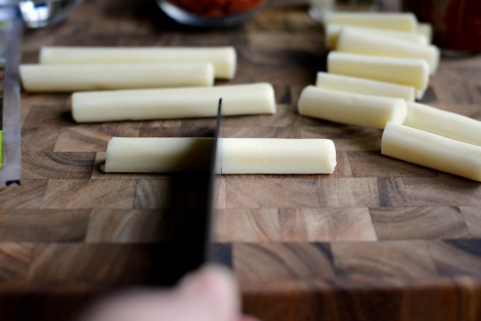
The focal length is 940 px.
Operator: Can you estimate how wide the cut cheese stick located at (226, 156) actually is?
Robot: 0.016 metres.
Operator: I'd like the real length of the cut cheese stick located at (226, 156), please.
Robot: 0.108 metres.
